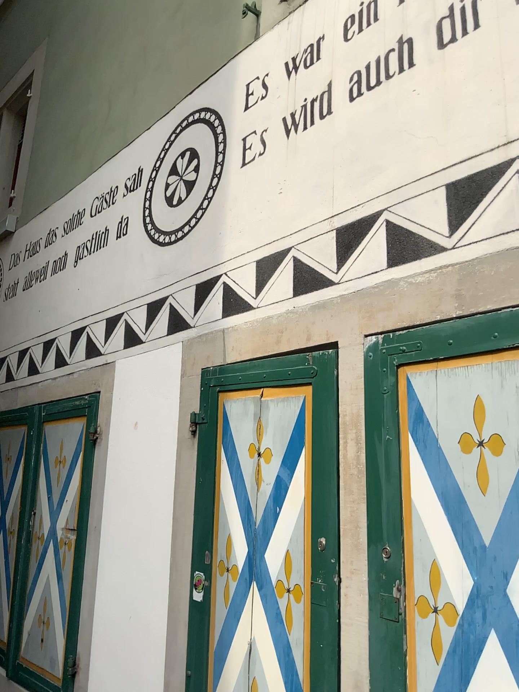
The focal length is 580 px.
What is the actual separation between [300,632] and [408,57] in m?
1.85

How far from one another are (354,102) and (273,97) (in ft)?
1.68

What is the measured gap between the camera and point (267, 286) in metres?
2.19

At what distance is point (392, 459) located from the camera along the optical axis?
1638 millimetres

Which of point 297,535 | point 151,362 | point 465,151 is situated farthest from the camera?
point 151,362

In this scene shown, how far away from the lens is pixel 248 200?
7.81 ft

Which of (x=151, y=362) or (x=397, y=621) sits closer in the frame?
(x=397, y=621)

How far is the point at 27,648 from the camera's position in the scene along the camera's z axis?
3174 mm

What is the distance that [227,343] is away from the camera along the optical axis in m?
2.33

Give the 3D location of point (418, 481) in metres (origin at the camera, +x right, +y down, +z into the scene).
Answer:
(0.44, 0.39, 1.57)

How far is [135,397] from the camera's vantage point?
280cm

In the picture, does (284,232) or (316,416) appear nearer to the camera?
(316,416)

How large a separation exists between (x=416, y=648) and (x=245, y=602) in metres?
0.69

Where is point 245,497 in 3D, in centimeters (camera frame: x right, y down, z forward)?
(-5, 58, 210)

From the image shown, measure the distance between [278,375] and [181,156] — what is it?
1406 millimetres

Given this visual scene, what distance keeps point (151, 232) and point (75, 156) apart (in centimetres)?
162

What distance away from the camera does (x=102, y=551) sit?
282 centimetres

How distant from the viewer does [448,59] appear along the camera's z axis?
1.72 metres

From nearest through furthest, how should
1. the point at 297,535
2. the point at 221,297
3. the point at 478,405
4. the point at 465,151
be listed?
the point at 478,405, the point at 465,151, the point at 297,535, the point at 221,297

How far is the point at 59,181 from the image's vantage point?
436 centimetres

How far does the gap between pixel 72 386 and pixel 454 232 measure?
2.48 metres

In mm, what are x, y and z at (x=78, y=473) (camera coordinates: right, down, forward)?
(-971, 725, 3109)

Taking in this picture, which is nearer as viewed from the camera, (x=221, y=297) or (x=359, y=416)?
(x=359, y=416)
